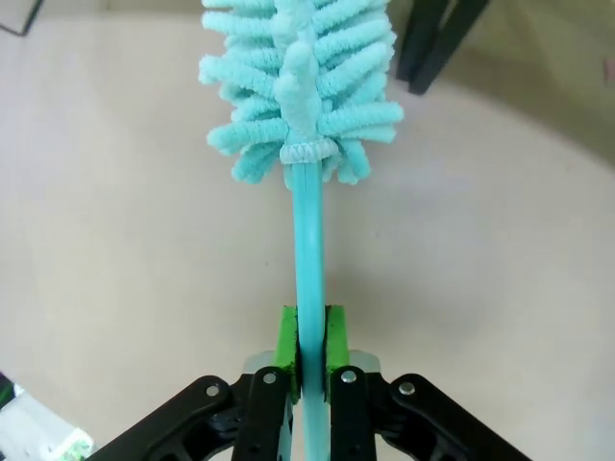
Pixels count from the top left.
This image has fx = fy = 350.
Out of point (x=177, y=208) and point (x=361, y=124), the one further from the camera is point (x=177, y=208).
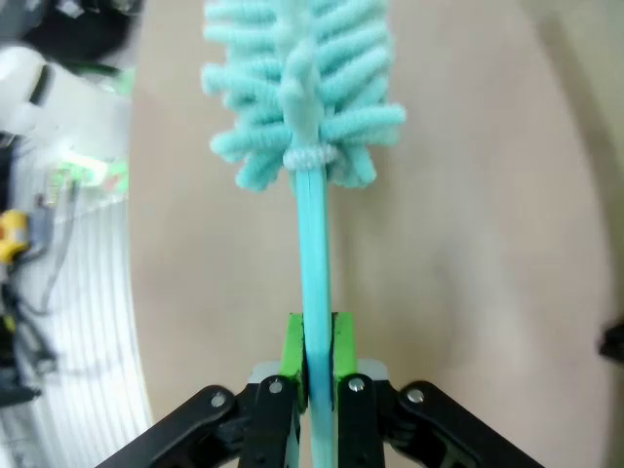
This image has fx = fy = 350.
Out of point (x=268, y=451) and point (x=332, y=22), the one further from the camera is point (x=332, y=22).
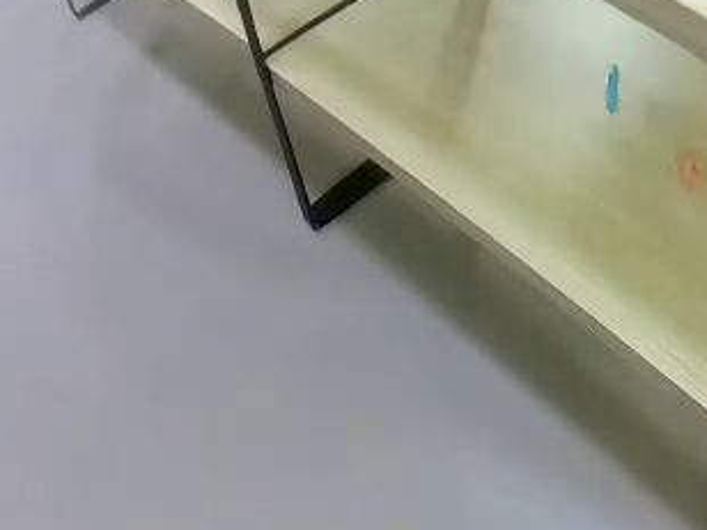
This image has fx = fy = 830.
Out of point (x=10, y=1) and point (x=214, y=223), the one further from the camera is point (x=10, y=1).
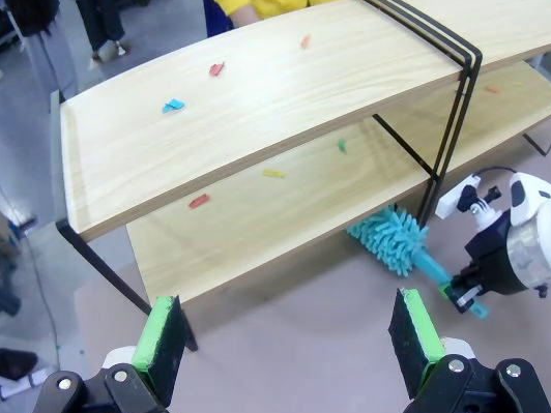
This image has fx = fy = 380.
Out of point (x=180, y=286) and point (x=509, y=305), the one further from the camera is point (x=509, y=305).
